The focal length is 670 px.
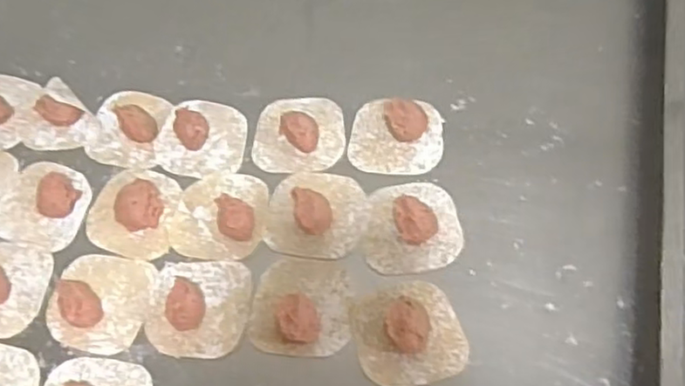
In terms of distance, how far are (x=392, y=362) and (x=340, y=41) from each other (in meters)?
0.31

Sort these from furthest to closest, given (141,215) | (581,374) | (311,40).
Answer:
(311,40)
(141,215)
(581,374)

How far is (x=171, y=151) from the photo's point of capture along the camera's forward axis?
582mm

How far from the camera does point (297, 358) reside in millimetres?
488

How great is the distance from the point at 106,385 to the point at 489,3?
48.1 cm

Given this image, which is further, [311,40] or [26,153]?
[311,40]

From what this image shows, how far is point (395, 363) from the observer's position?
1.592 feet

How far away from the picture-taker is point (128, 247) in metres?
0.54

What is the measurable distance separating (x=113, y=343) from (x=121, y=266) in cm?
6.3

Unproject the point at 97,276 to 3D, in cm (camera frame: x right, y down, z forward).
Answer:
(-19.5, 6.6, 52.5)

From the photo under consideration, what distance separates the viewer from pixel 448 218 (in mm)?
539

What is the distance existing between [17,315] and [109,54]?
0.27 metres

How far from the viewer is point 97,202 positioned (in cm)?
56.1

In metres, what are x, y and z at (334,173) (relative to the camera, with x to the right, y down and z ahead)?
(-0.007, -0.017, 0.567)

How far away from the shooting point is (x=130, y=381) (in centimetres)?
48.2

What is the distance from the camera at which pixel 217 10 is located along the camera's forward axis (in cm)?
67.2

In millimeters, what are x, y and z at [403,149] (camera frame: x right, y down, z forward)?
(52, -37, 575)

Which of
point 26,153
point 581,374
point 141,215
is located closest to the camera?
point 581,374

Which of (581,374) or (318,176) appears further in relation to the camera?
(318,176)

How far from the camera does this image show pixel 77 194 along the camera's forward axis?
561 mm

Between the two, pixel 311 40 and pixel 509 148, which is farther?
pixel 311 40

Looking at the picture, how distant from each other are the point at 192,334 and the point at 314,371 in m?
0.10

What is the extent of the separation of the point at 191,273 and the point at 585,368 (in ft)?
1.00
